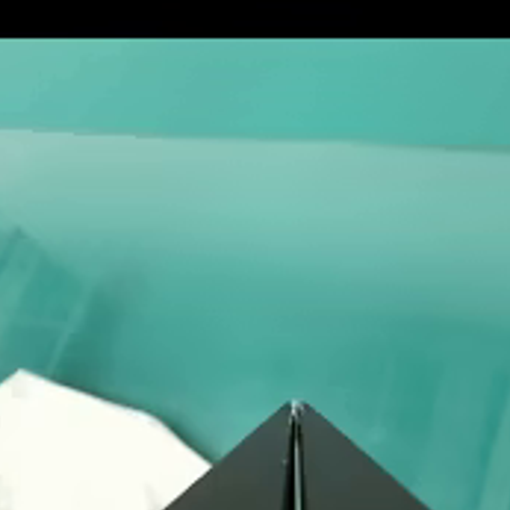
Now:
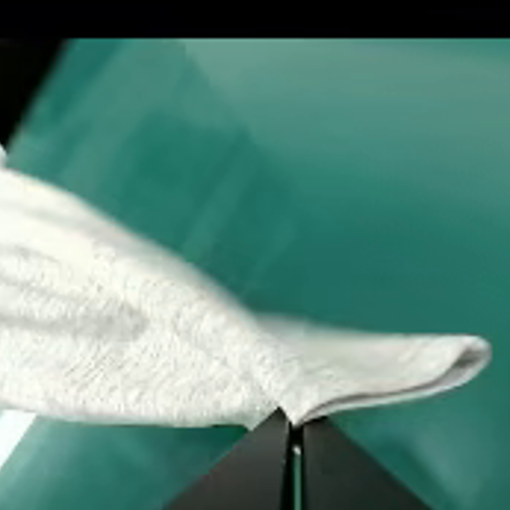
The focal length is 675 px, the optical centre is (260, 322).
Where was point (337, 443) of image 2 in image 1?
on the gripper
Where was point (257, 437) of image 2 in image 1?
on the gripper
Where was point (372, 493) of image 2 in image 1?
on the gripper
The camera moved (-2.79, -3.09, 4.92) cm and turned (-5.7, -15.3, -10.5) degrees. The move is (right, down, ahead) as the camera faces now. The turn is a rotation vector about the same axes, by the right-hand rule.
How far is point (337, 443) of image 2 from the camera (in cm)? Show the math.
Match in image 1: it moves with the camera, so can't triangulate
Estimated depth ≈ 13.9 cm
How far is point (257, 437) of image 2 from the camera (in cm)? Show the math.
Match in image 1: it moves with the camera, so can't triangulate
Estimated depth ≈ 14.2 cm
